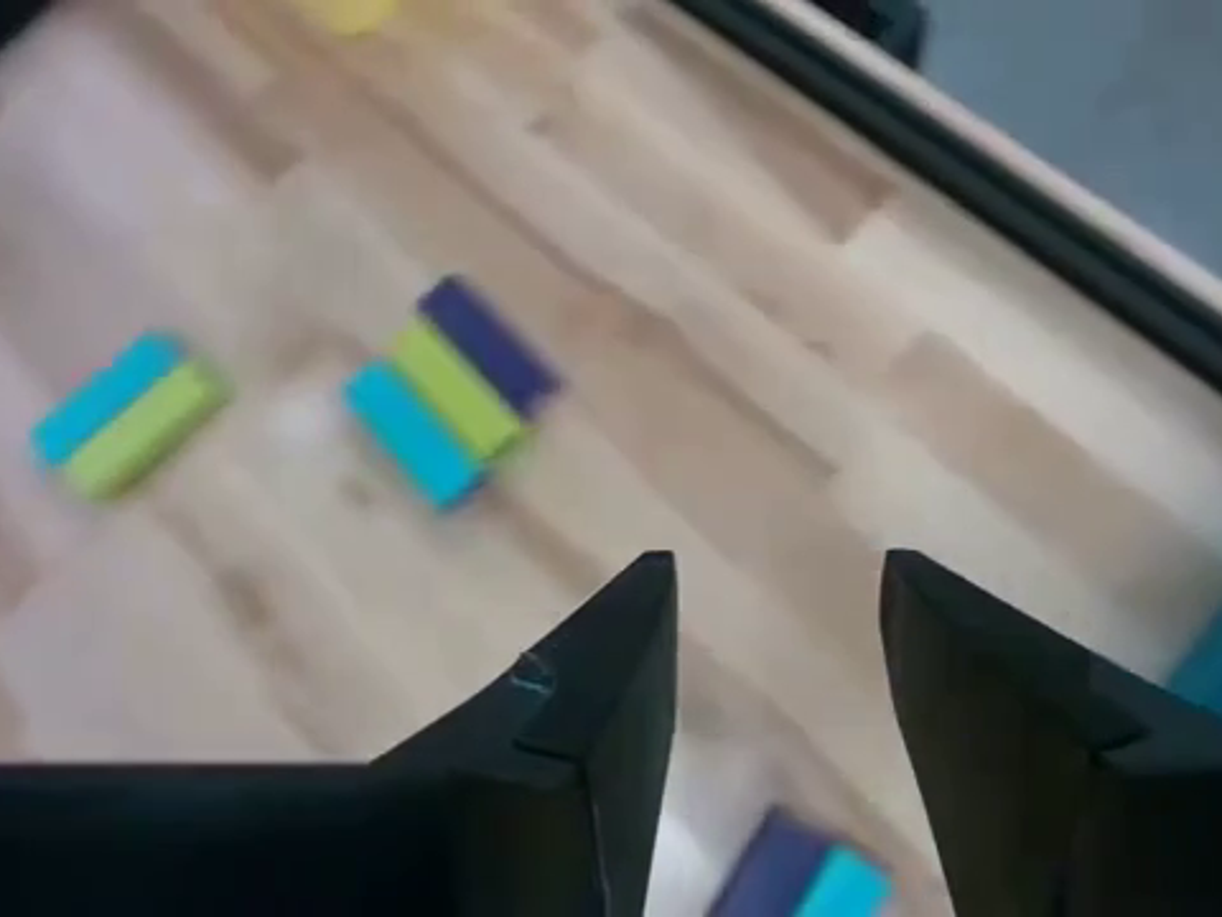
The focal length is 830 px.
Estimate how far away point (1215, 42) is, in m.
1.306
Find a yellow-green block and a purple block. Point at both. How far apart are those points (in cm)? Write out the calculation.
Yellow-green block: pixel (148, 431), depth ≈ 37.8 cm
Purple block: pixel (454, 306), depth ≈ 37.5 cm
Gap in the image plane ≈ 15.4 cm
Depth gap = 37.8 - 37.5 = 0.3 cm
Distance = √(gap in the image plane² + depth gap²) = √(15.4² + 0.3²) = 15.4 cm
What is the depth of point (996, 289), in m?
0.358
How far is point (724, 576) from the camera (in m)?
0.341
